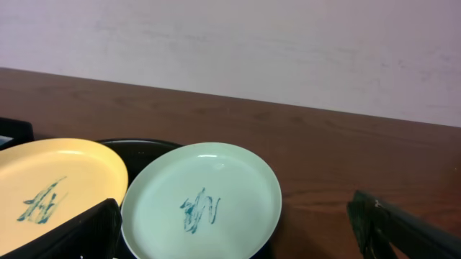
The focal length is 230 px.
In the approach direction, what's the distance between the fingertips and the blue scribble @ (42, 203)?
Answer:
That'd be 12.9 cm.
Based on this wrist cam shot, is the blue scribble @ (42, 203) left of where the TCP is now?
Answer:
Yep
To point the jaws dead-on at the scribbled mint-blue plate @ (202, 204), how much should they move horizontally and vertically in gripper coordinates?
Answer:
Move 3.1 cm left and 12.6 cm down.
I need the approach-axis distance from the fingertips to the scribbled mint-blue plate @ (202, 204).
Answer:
Around 14.2 cm forward.
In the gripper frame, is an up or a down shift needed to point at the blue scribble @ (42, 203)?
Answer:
Move down.
